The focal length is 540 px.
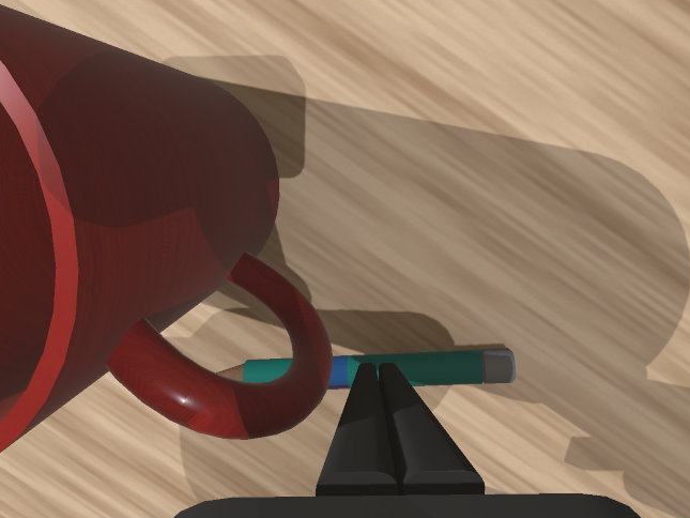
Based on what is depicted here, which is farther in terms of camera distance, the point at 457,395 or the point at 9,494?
the point at 9,494

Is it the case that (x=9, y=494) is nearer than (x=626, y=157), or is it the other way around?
(x=626, y=157)

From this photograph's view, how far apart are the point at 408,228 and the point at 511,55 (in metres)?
0.061

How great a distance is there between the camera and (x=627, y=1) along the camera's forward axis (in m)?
0.155

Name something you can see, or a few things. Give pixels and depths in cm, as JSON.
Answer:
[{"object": "marker", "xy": [409, 364], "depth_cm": 17.3}, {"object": "mug", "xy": [123, 229], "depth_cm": 7.7}]

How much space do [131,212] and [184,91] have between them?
0.174 ft

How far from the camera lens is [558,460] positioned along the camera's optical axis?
0.184 m

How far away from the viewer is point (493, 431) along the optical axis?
0.606 ft

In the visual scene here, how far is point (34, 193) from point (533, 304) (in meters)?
0.159

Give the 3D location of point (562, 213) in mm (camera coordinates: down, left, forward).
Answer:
(-14, -68, 168)

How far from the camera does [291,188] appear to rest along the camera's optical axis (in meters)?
0.175

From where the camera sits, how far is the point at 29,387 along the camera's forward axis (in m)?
0.071

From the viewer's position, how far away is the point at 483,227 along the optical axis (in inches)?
6.75

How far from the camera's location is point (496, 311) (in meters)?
0.176

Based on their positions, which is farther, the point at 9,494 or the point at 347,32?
the point at 9,494

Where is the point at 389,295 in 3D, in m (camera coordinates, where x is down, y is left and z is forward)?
(0.012, -0.015, 0.179)

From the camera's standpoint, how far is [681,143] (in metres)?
0.161

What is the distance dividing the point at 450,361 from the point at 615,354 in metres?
0.055
